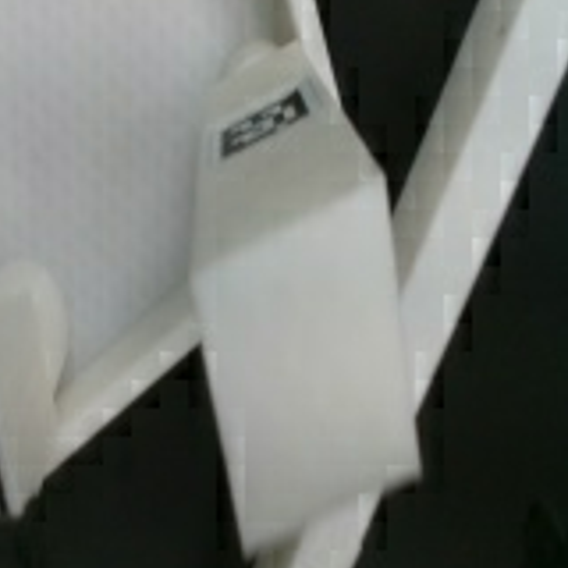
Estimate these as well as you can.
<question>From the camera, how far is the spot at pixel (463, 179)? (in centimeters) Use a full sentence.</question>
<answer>In this image, the depth of the spot at pixel (463, 179) is roughly 19.2 cm.</answer>
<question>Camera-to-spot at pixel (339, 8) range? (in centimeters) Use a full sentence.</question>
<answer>From where the picture was taken, the spot at pixel (339, 8) is about 20.6 cm away.</answer>
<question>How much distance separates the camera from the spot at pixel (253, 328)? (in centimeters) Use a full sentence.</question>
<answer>The photo places the spot at pixel (253, 328) at a depth of 8.3 cm.</answer>
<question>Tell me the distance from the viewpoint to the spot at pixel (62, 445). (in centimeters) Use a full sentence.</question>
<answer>The spot at pixel (62, 445) appears at a camera distance of 19.3 cm.</answer>
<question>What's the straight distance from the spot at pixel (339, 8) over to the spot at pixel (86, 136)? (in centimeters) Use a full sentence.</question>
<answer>Going straight from the spot at pixel (339, 8) to the spot at pixel (86, 136) covers 9.6 cm.</answer>
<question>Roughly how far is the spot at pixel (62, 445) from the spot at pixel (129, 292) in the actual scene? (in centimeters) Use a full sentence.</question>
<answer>The spot at pixel (62, 445) and the spot at pixel (129, 292) sit about 4.1 cm from each other.</answer>
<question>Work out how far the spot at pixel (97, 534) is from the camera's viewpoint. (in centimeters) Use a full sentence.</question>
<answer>The spot at pixel (97, 534) is at a depth of 23.9 cm.</answer>
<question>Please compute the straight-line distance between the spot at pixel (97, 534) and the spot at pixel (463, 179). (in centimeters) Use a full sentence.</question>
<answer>The actual distance between the spot at pixel (97, 534) and the spot at pixel (463, 179) is close to 16.8 cm.</answer>
